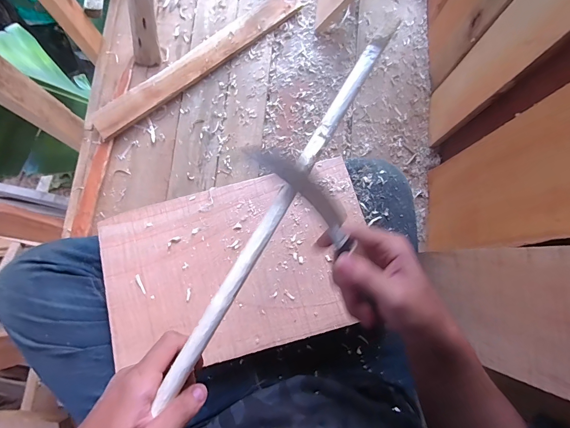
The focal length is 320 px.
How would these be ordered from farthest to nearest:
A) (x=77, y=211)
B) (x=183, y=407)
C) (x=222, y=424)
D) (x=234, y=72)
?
1. (x=234, y=72)
2. (x=77, y=211)
3. (x=222, y=424)
4. (x=183, y=407)

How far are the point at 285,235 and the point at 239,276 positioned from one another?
17.0 centimetres

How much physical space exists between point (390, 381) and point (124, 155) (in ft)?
2.02

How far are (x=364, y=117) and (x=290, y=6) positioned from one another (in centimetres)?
29.6

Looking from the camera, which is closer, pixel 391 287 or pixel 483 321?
pixel 391 287

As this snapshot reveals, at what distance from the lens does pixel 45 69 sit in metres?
1.05

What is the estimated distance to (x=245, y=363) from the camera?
411mm

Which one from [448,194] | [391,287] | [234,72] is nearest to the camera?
[391,287]

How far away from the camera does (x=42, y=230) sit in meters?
0.56

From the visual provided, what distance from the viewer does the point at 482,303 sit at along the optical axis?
1.251 feet

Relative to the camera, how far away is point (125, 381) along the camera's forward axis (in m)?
0.24

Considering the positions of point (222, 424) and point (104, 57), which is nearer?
point (222, 424)

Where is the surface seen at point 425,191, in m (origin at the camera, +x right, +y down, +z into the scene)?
(0.276, -0.044, 0.637)

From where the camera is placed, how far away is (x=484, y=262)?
1.247 feet

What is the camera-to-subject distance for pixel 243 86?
679 millimetres

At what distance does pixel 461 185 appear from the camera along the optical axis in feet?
1.73

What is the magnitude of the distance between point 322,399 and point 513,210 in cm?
32.5

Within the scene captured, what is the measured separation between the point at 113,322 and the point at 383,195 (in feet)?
1.21

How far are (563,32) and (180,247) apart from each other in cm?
49.2

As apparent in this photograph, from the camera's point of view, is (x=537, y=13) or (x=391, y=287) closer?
(x=391, y=287)

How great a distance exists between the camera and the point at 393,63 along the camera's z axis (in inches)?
26.90

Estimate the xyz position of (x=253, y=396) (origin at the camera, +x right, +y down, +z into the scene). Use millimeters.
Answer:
(-37, 211, 382)

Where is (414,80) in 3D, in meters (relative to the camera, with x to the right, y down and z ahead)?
(0.273, -0.284, 0.679)
